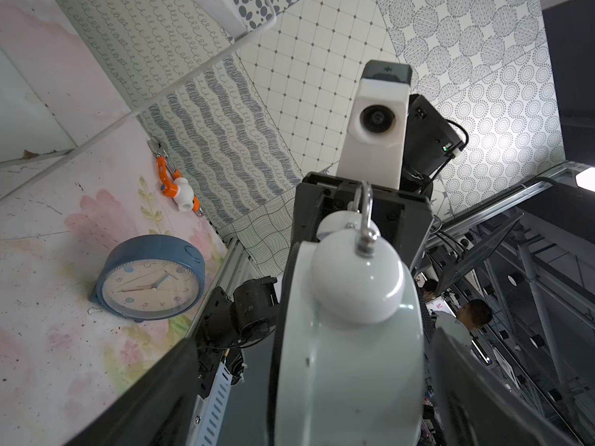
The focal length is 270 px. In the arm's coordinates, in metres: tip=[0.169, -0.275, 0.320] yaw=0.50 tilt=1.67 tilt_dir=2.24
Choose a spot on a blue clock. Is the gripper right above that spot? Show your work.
Blue clock: pixel (150, 285)
Going straight down, the gripper lands at: (316, 352)
Offset right in the image ≈ -0.009 m
Offset up in the image ≈ 0.238 m
Image right, in the arm's axes = (cos(yaw), sin(yaw)) = (cos(0.50), sin(0.50)) = (0.878, 0.479)
Image up, in the arm's axes = (-sin(yaw), cos(yaw)) = (-0.479, 0.878)
Move = offset right × image right + offset up × image up = -0.009 × (0.878, 0.479) + 0.238 × (-0.479, 0.878) = (-0.122, 0.205) m
Goal = tip + move = (0.169, -0.275) + (-0.122, 0.205) = (0.047, -0.070) m
Length of the move = √((-0.122)² + 0.205²) = 0.239 m
Lined up (within 0.02 m)? 0.239 ≥ 0.02, so no
